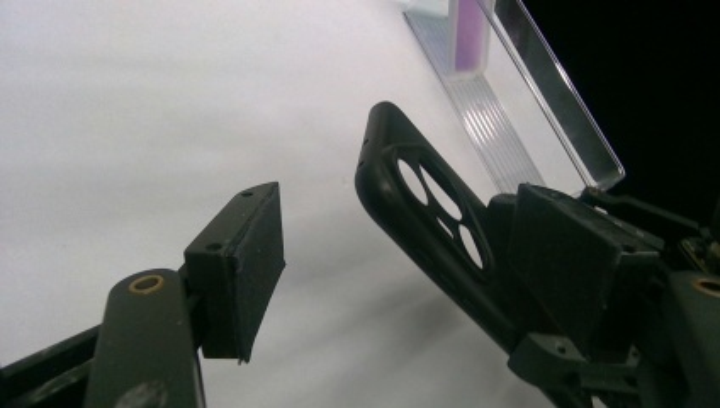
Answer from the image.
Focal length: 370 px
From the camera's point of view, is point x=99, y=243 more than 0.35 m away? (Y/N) N
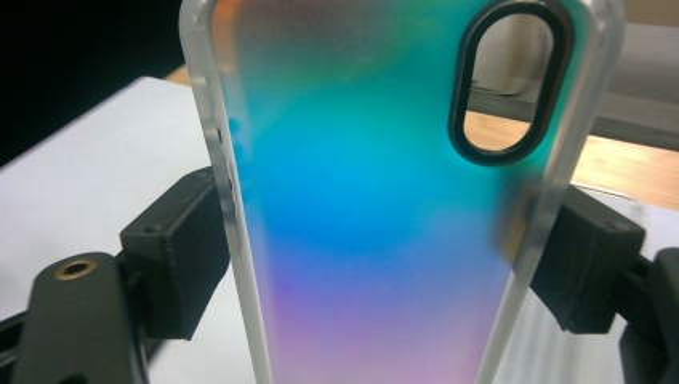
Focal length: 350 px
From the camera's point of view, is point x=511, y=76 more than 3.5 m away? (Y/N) N
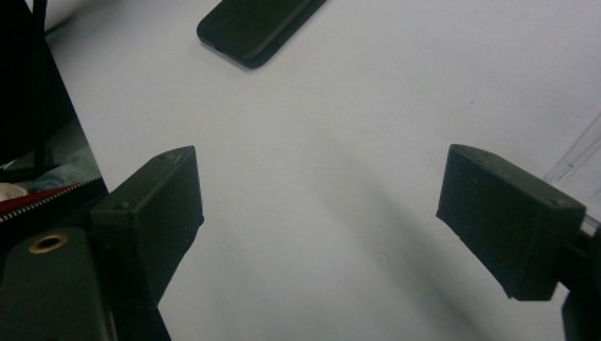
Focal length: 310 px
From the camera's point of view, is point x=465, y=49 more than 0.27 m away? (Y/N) N
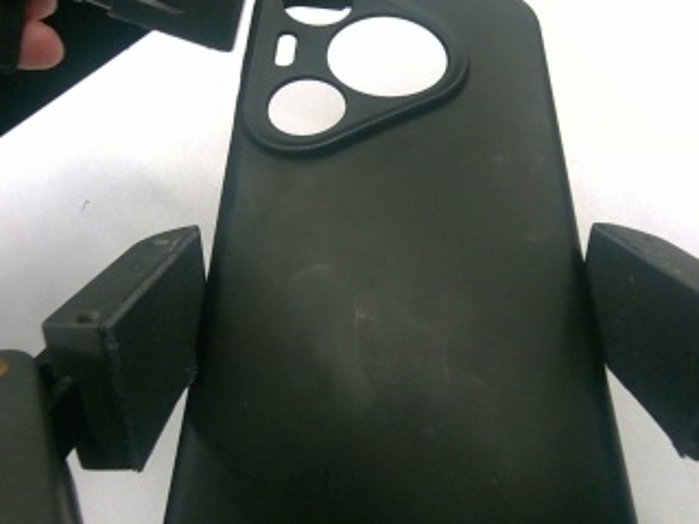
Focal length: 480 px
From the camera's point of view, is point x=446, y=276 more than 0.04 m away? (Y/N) Y
